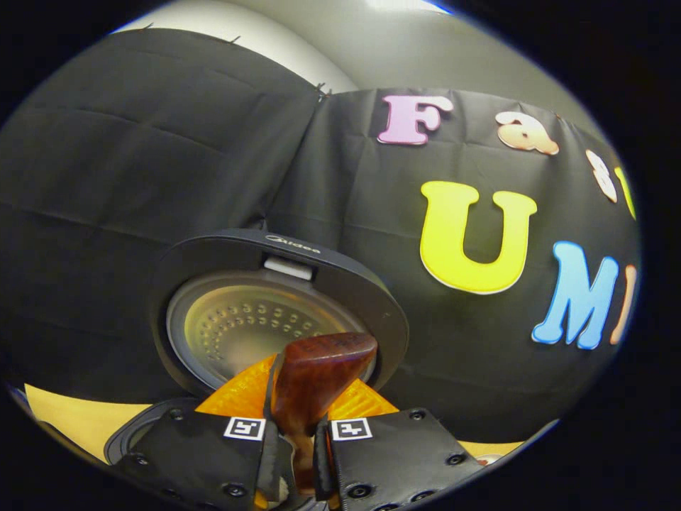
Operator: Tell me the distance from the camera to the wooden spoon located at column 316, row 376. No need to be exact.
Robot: Depth: 6 cm.
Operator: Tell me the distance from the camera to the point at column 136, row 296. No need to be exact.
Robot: Depth: 48 cm.
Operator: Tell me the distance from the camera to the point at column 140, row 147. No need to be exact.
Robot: Depth: 40 cm.
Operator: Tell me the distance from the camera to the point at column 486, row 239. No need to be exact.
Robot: Depth: 47 cm.
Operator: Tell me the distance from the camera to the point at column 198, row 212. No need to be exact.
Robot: Depth: 60 cm.
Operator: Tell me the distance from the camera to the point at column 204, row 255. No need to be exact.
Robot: Depth: 11 cm.
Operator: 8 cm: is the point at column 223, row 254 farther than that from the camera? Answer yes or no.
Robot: Yes
